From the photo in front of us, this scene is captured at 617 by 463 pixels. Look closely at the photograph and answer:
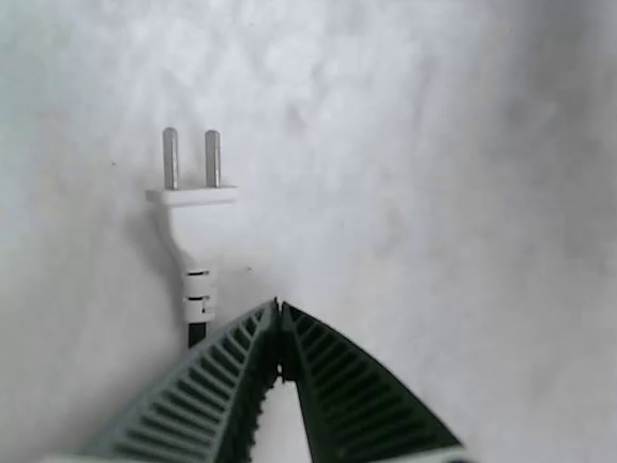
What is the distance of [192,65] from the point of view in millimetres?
133

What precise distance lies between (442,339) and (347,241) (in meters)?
0.04

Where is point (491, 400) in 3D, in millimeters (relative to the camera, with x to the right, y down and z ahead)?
(47, 43, 128)

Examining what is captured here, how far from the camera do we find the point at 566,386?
0.423ft

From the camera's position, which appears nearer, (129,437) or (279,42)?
(129,437)

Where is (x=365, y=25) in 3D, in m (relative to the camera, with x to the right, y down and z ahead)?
(0.016, -0.057, 0.134)

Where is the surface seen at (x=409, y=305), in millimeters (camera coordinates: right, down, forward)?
(26, 19, 129)

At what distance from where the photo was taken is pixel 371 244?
13.0 cm

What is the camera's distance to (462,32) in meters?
0.14

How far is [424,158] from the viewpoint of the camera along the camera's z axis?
0.433 feet

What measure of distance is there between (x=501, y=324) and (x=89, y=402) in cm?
10.8

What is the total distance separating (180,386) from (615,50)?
0.461 feet

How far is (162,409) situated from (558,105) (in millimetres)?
124

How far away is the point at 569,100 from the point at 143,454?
133 millimetres

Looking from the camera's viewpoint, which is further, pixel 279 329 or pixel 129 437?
pixel 279 329

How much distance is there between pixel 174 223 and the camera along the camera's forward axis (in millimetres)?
115

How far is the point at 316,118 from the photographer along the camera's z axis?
13.2cm

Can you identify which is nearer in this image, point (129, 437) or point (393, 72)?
point (129, 437)

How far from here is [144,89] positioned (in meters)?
0.13

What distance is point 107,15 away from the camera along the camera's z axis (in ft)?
0.44

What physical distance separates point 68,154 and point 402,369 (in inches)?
4.14
